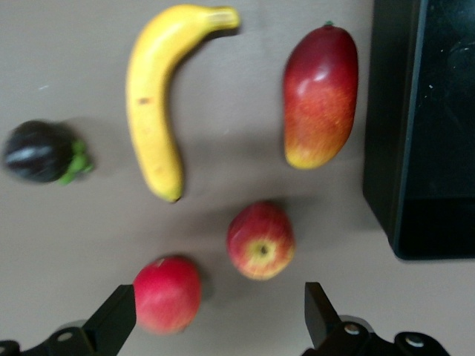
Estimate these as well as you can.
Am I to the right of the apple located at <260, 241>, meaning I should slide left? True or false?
false

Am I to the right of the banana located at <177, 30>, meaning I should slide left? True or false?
true

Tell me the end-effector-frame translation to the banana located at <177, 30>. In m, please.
left by 0.042, up by 0.182 and forward by 0.091

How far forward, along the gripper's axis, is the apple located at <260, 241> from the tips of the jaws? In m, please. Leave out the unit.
0.106

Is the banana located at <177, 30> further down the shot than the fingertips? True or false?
false

